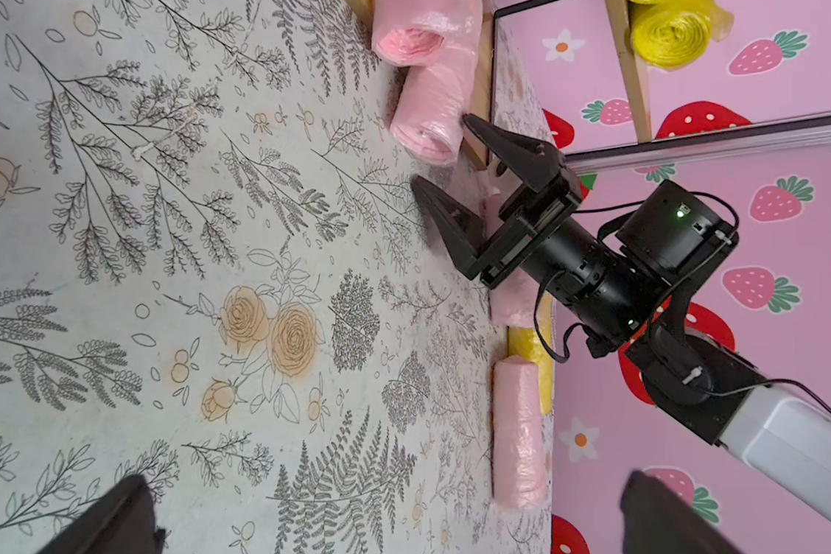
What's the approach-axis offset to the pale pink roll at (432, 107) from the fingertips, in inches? 12.3 inches
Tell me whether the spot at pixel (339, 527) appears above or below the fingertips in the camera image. below
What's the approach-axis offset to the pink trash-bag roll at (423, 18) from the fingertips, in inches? 11.7 inches
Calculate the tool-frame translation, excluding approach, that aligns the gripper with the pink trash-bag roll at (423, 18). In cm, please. 1.7 centimeters to the right, 4.6 centimeters up
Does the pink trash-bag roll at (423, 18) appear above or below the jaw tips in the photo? above
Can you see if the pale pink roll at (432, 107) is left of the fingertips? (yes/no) no
